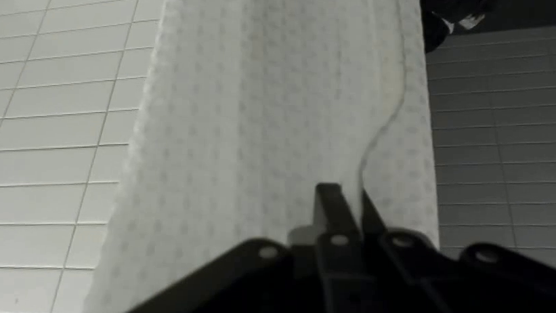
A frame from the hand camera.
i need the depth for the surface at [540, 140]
6.0 feet
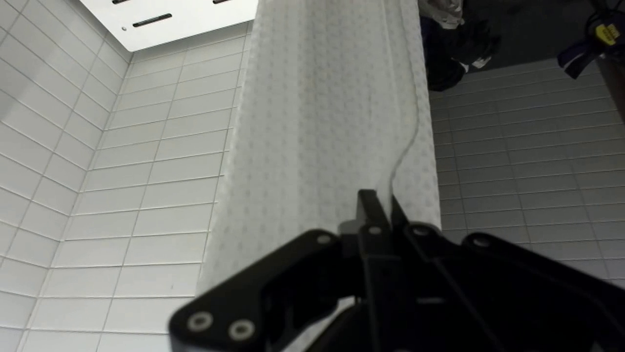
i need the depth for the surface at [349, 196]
0.6 feet
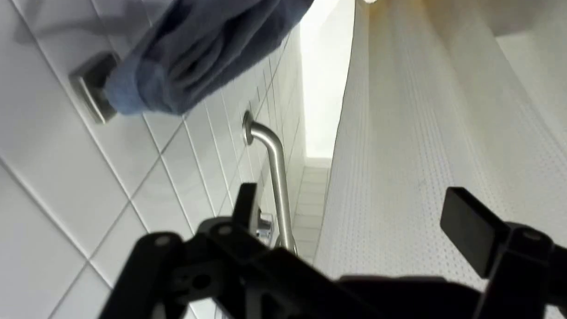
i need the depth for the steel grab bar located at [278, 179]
2.8 feet
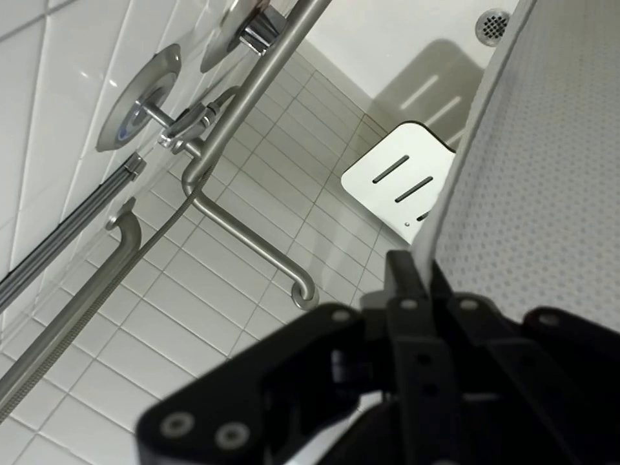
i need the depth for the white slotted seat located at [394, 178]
4.4 feet
